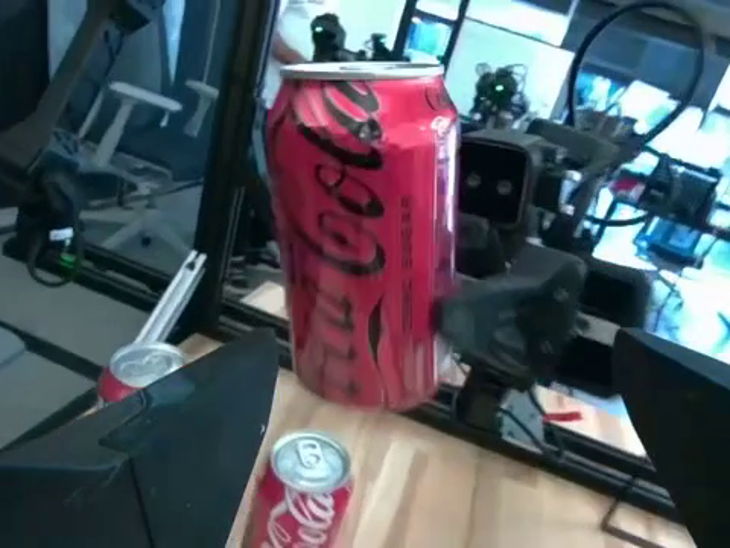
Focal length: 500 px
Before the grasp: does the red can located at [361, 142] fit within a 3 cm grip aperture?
No
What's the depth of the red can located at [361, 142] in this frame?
The depth is 14.4 cm.
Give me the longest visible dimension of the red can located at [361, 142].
11.3 cm, roughly.
